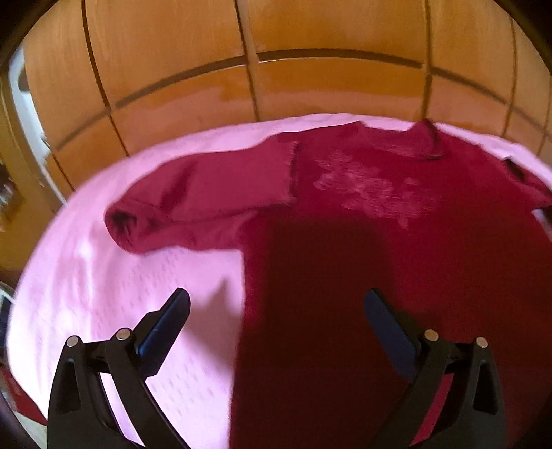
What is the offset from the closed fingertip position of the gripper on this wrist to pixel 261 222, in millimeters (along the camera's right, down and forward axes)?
(-11, -44, 33)

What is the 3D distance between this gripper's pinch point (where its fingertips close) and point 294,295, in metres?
0.013

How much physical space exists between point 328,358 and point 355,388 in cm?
2.4

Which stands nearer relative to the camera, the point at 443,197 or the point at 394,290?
the point at 394,290

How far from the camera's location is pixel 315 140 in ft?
0.773

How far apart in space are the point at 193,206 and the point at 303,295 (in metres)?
0.120

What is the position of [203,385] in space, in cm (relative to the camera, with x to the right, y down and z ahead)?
(-4.4, 9.1, 10.0)

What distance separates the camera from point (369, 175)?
0.186 metres

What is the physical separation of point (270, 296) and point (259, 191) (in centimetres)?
8.8

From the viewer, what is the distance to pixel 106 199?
264 mm

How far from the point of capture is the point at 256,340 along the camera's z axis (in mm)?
110

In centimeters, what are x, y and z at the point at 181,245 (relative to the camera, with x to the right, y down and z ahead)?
(-8.2, 1.0, 17.1)

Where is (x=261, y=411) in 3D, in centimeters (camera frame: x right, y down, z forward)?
(-0.8, 9.4, 8.4)

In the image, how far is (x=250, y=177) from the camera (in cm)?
18.4

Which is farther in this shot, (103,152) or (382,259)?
(103,152)

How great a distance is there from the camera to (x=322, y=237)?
0.490ft

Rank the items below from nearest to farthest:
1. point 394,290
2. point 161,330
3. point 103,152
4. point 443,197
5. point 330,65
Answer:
1. point 161,330
2. point 394,290
3. point 443,197
4. point 330,65
5. point 103,152

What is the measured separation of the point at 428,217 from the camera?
14.3 centimetres

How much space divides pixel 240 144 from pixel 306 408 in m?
0.322

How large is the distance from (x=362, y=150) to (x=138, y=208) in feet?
0.792

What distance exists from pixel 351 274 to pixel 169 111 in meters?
0.501

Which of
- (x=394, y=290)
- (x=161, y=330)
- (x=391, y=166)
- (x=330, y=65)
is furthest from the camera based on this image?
(x=330, y=65)

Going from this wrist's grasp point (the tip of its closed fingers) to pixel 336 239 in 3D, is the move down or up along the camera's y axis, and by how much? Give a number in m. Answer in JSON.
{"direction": "up", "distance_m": 0.031}

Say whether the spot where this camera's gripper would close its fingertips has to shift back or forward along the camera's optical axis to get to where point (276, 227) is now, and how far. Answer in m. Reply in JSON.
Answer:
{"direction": "forward", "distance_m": 0.029}

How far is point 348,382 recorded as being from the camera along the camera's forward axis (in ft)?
0.288

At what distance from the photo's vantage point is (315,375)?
93mm

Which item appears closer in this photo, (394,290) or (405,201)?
(394,290)
